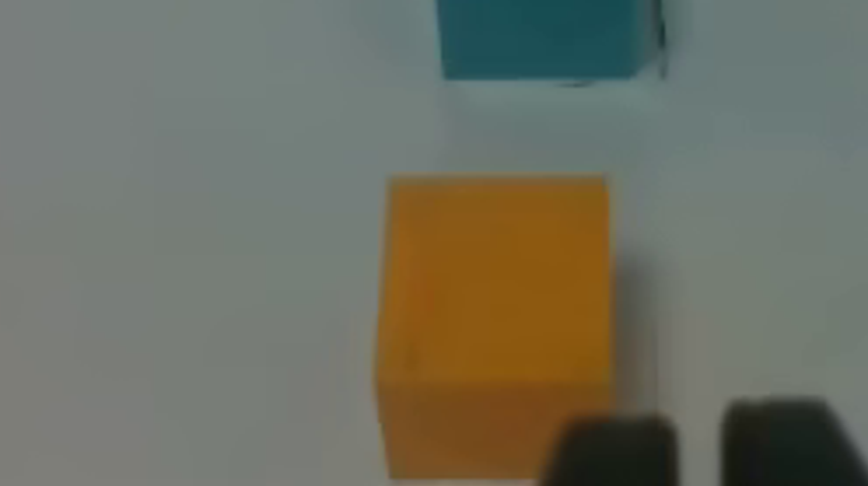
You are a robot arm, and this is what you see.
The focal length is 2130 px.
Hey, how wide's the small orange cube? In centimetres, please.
4.0
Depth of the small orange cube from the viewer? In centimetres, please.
37.2
